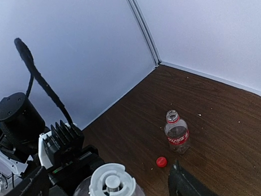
### The red cap at x=160, y=162: how far in front of the fingers, along the direction the hand points, in cm?
25.0 centimeters.

### My fingers vs the red cap at x=160, y=162: how far apart, left to right, in cm?
15.4 centimeters to the right.

